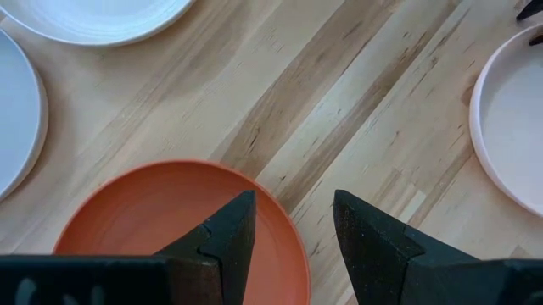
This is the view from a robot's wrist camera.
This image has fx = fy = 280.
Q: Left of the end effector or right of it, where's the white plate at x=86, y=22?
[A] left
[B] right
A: [A] left
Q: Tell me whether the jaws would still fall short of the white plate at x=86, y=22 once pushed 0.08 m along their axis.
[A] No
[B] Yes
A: [B] Yes
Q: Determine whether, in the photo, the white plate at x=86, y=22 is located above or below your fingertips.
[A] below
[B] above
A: [B] above
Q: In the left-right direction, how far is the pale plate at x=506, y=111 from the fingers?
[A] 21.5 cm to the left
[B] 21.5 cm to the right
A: [B] 21.5 cm to the right
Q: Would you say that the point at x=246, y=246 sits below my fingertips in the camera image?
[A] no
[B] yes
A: [B] yes
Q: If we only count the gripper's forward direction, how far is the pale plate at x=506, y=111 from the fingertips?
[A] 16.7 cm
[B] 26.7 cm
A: [A] 16.7 cm
